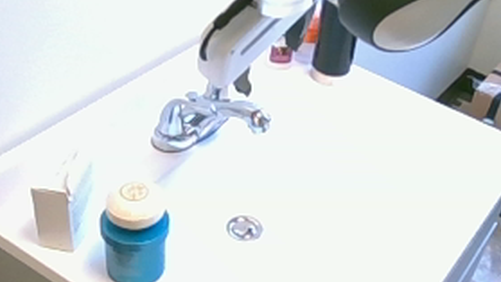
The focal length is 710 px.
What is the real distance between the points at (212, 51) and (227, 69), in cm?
2.7
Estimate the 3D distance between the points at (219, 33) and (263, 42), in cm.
7.9
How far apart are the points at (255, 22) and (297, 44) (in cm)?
17.5
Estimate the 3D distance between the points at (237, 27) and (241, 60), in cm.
4.7
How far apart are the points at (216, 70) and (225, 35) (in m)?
0.041
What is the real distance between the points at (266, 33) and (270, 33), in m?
0.009
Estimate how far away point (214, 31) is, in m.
0.655
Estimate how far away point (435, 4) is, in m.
0.545
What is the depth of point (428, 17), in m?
0.553
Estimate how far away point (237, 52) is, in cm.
69.4
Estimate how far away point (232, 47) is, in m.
0.674
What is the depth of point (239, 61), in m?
0.715
